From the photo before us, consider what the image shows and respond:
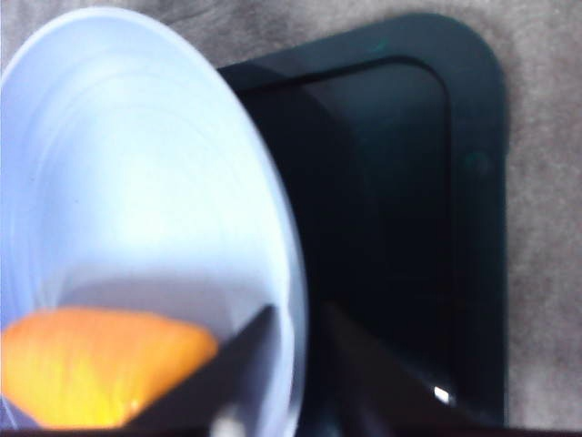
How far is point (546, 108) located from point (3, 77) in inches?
8.10

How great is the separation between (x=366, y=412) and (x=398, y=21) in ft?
0.310

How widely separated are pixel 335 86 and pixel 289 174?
0.032 m

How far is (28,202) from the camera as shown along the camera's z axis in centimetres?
21.1

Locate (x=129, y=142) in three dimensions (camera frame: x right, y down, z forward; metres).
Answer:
(-0.071, -0.032, 0.174)

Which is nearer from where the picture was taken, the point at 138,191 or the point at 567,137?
the point at 567,137

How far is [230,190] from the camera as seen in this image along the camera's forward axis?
0.482 feet

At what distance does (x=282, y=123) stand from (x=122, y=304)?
0.108 meters

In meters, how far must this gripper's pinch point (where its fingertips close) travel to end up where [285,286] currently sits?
0.010

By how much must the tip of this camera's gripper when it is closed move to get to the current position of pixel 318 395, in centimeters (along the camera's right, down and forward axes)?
(0.6, 2.9, 1.3)

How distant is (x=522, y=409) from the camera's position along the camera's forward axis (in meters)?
0.106

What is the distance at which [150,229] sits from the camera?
0.570ft

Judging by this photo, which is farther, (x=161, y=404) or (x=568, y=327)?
(x=568, y=327)

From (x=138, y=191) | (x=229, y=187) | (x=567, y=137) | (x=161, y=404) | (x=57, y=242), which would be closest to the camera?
(x=161, y=404)

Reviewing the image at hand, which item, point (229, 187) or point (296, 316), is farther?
point (229, 187)

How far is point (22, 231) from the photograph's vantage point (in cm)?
21.5

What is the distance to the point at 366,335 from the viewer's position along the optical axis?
9.8 cm

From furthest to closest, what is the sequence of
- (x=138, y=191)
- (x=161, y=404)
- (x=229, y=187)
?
(x=138, y=191)
(x=229, y=187)
(x=161, y=404)

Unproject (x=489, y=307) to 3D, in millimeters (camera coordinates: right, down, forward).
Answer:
(48, 23, 103)

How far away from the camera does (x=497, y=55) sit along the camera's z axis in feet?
0.341

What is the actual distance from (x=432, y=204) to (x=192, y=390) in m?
0.075

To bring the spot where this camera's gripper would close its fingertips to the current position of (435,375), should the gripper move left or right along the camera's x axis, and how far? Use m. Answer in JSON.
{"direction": "right", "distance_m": 0.037}

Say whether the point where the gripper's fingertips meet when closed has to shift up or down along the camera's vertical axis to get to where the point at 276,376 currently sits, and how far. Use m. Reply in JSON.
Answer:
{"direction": "down", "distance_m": 0.020}

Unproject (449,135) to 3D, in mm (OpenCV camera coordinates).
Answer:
(39, -21, 106)

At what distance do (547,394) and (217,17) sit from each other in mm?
157

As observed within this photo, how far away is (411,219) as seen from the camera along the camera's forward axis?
0.378 feet

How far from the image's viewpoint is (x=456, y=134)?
0.105m
